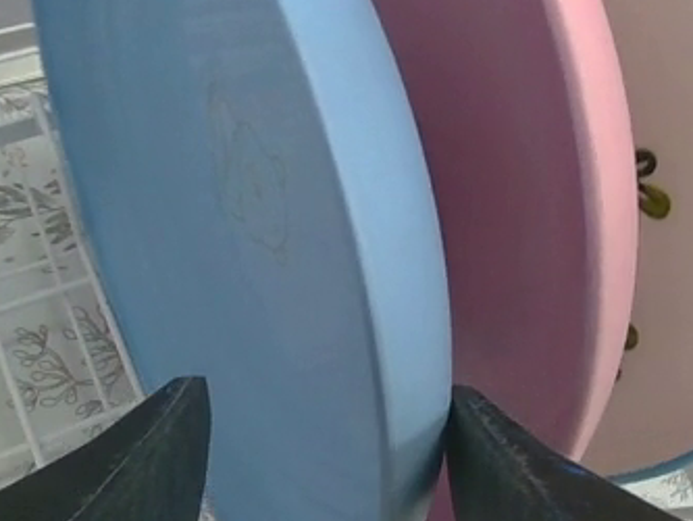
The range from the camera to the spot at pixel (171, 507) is 12.1 cm.
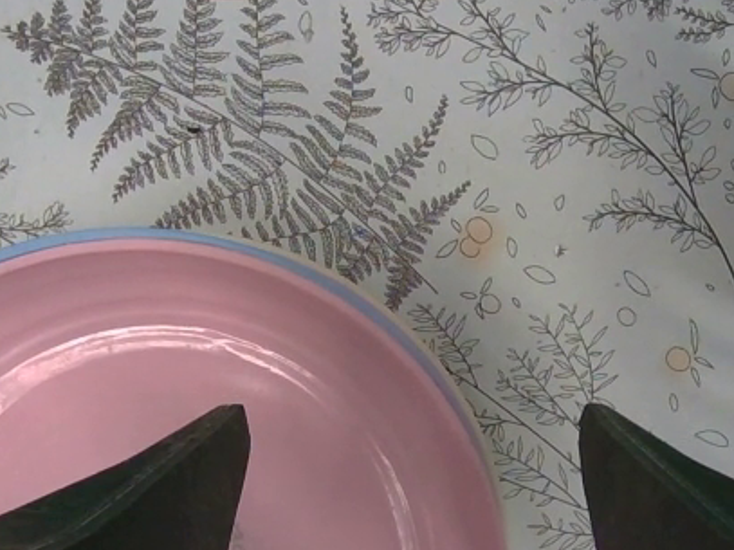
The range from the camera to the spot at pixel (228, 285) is 20.0 cm.
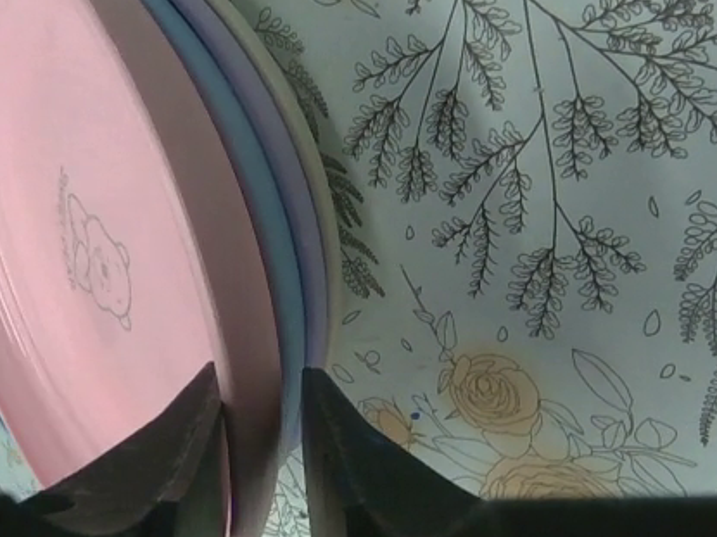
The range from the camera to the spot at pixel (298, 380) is 15.8 cm.
